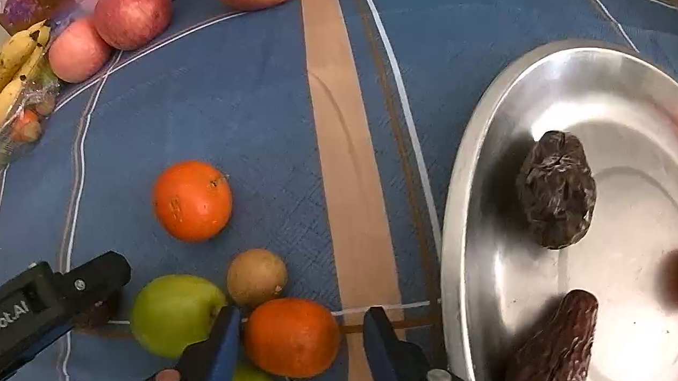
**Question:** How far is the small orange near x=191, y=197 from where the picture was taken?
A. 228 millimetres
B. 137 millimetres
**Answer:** B

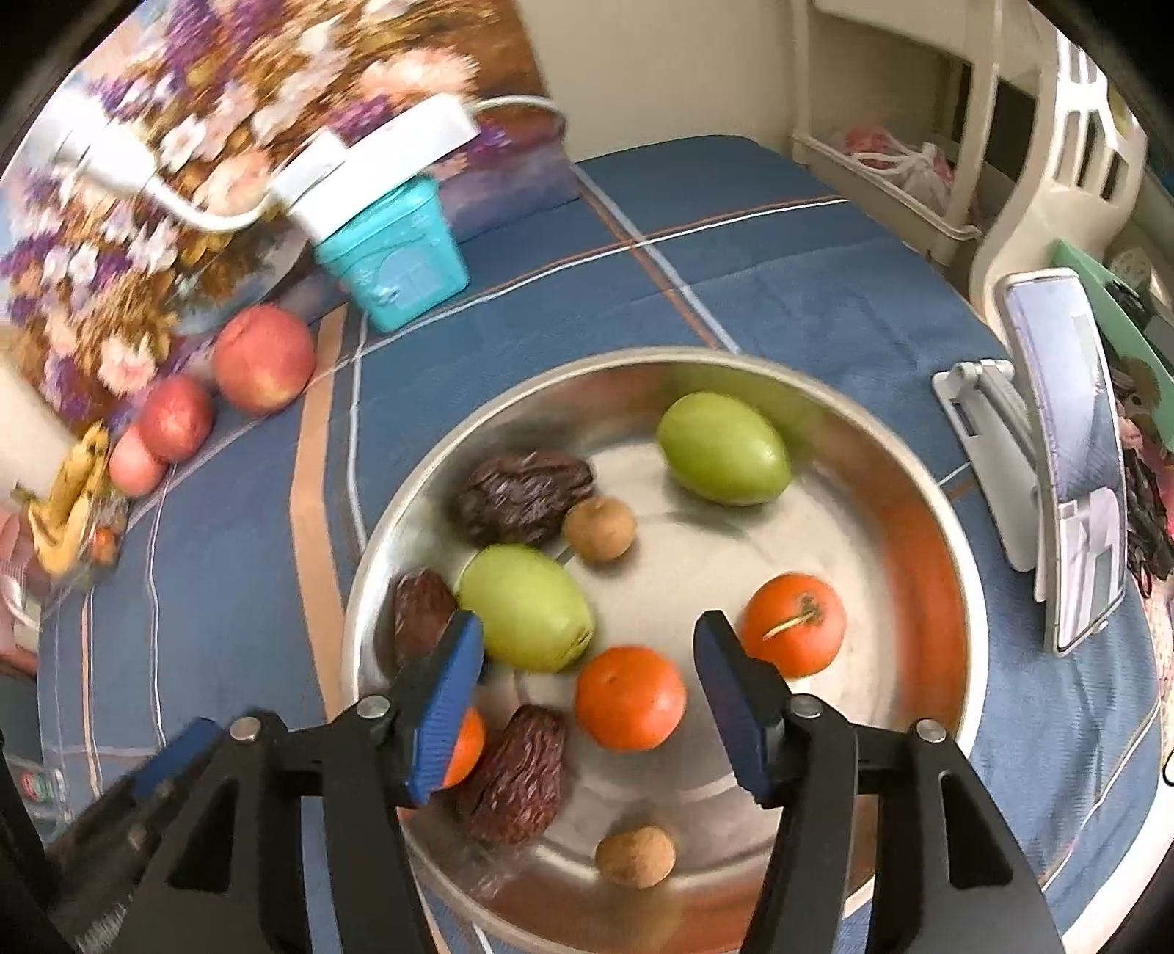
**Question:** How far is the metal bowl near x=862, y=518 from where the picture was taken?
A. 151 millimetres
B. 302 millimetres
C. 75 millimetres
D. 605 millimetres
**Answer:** A

